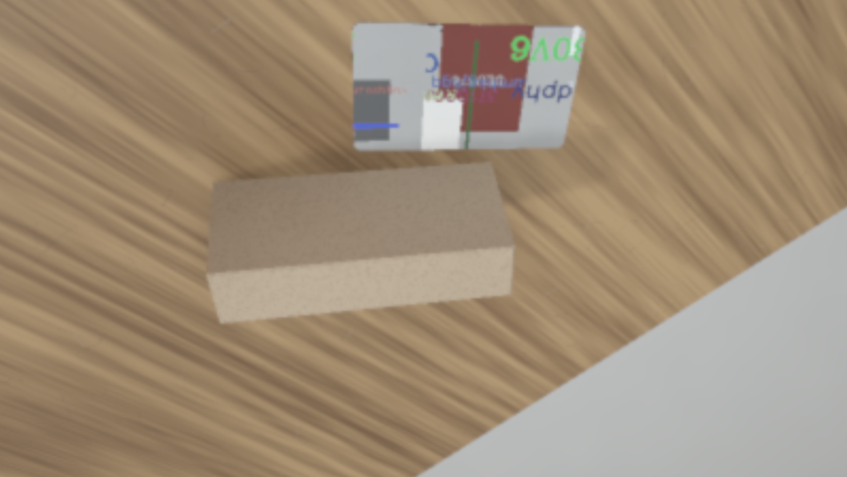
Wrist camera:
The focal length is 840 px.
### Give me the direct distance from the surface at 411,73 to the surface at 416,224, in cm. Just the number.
5.6

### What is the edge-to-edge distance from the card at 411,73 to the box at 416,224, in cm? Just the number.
0.7

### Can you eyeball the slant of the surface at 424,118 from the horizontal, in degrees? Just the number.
0

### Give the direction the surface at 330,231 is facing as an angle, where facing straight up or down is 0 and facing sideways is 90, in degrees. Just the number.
90

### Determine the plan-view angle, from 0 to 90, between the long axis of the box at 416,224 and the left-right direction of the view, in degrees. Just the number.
1

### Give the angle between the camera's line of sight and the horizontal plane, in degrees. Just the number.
48

